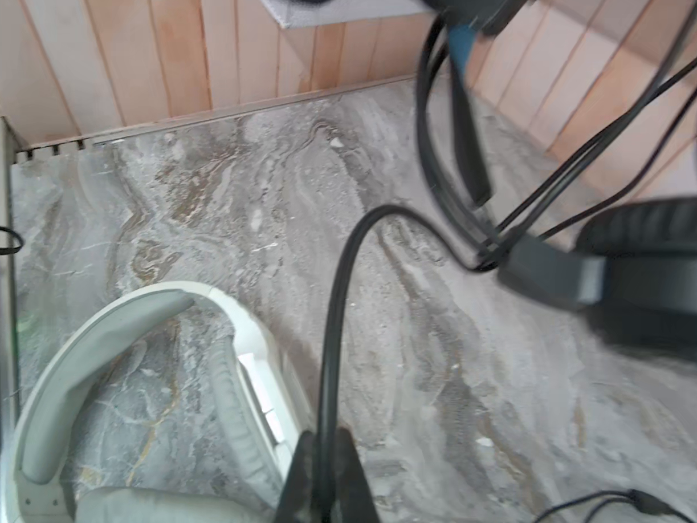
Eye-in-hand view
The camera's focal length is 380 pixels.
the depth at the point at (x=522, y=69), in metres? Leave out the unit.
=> 0.640
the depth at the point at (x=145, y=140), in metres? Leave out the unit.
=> 0.484
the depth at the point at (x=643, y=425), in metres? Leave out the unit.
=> 0.381
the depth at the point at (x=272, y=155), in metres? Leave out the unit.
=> 0.508
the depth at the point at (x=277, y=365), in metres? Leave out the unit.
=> 0.262
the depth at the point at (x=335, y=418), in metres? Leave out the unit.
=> 0.090
